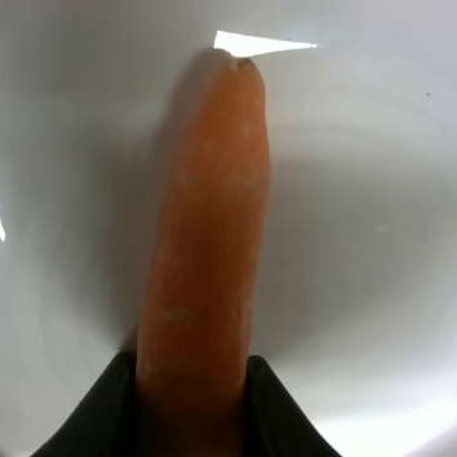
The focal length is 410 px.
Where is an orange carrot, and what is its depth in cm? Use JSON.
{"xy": [194, 324], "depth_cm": 7.8}
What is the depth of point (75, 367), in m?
0.097
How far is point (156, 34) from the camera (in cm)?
6.8
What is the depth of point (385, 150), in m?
0.081
